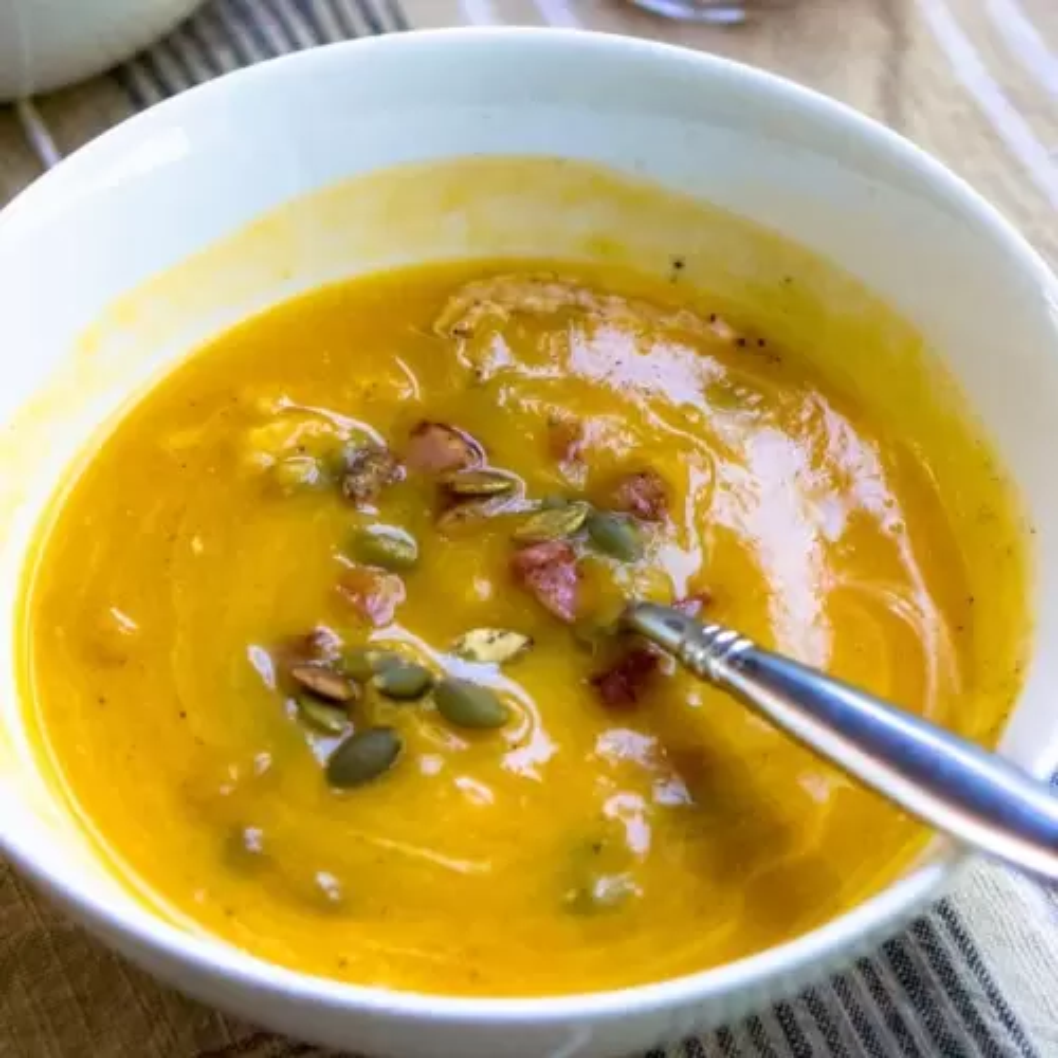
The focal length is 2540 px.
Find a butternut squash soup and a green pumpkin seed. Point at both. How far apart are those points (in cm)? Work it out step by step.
Butternut squash soup: pixel (475, 650), depth: about 36.8 cm
Green pumpkin seed: pixel (553, 523), depth: about 38.0 cm
Gap in the image plane: about 2.2 cm
Depth gap = 38.0 - 36.8 = 1.2 cm
Straight-line distance = sqrt(gap in the image plane^2 + depth gap^2) = sqrt(2.2^2 + 1.2^2) = 2.5 cm
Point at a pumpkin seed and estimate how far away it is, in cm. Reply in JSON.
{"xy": [491, 646], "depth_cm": 36.8}
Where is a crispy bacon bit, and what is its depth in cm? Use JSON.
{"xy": [549, 576], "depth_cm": 37.3}
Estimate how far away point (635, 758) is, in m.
0.36
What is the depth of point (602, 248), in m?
0.42
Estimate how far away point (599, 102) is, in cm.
40.6
